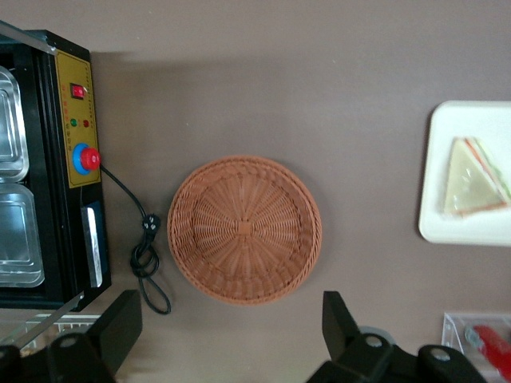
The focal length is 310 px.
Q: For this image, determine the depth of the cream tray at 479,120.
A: Close to 56.5 centimeters.
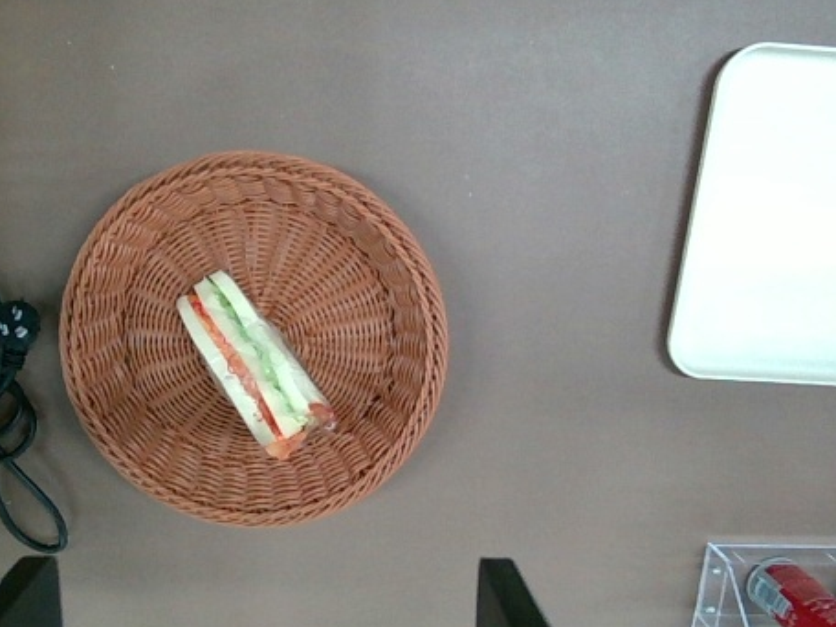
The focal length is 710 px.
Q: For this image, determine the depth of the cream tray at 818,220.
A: Close to 57.2 centimeters.
